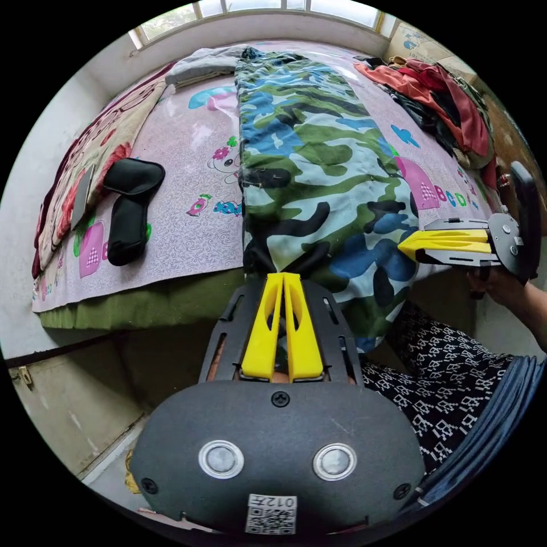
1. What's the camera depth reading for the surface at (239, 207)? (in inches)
8.7 inches
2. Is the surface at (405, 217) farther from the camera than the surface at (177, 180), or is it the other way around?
the surface at (177, 180)
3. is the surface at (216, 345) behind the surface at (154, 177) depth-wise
no
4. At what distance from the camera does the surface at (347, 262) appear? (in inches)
7.5 inches
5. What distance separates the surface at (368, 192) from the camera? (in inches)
7.5 inches
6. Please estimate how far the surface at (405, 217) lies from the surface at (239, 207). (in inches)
10.1 inches
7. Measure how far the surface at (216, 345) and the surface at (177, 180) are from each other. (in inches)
11.9 inches
